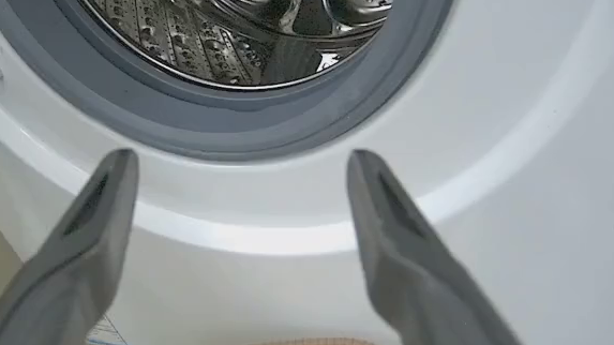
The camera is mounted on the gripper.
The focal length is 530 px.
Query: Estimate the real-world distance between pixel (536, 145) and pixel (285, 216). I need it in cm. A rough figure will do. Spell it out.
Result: nineteen centimetres
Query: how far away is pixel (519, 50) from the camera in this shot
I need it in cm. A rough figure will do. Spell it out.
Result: twenty-nine centimetres
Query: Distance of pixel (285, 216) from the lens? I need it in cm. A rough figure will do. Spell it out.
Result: forty-two centimetres
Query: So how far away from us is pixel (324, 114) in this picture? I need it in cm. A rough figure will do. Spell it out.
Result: thirty-five centimetres
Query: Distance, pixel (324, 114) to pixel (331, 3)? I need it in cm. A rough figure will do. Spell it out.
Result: forty centimetres
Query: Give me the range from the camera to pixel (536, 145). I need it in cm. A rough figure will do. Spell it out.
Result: thirty-one centimetres
